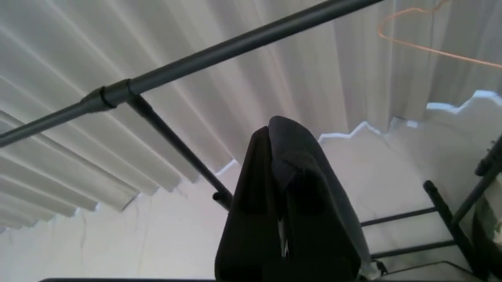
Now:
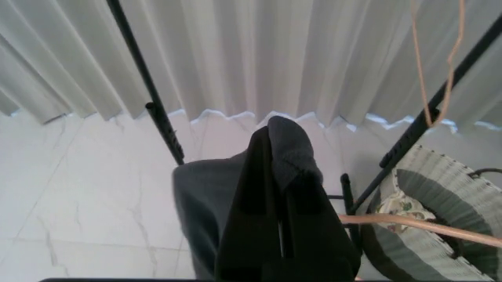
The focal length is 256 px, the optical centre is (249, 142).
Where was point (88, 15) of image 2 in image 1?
[132, 112]
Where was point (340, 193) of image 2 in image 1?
[431, 205]
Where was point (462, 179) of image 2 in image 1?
out of view
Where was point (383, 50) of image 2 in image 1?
[426, 40]
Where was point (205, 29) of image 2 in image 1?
[235, 86]
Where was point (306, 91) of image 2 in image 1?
[351, 106]
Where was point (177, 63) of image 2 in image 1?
[218, 123]
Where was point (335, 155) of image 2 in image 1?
[407, 161]
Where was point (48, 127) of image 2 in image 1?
[125, 212]
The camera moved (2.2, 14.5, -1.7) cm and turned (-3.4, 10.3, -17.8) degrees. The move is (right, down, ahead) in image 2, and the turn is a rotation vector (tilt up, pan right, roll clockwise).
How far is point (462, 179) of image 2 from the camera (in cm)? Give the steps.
In image 1: out of view, so can't triangulate
Depth: about 88.4 cm
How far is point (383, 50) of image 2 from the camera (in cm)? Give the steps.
In image 1: (426, 40)
Lens distortion: small
Without the rotation = (426, 40) rotated by (3.4, -10.3, 17.8) degrees = (390, 82)
Shift in y = 82 - 50 = 32 px
Pixels from centre = 82 - 142 = -60 px
Depth = (focal length * move down - pixels from centre * move ahead) / shift = (256 * 14.5 - (-60) * (-1.7)) / 32 = (3712 - 102) / 32 = 3610 / 32 = 112.8 cm
